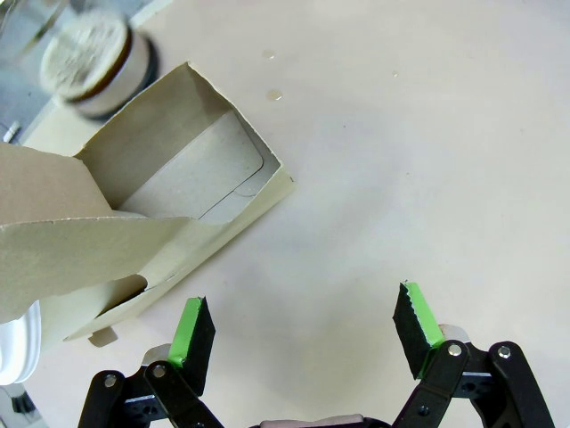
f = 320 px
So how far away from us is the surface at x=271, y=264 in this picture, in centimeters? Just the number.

24.1

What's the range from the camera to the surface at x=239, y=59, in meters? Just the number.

0.254

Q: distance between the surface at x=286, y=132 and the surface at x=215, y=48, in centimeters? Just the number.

10.6

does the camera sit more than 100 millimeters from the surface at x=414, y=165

Yep.

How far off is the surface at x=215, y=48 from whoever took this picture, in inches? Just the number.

10.1

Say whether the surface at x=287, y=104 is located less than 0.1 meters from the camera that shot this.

Nope.

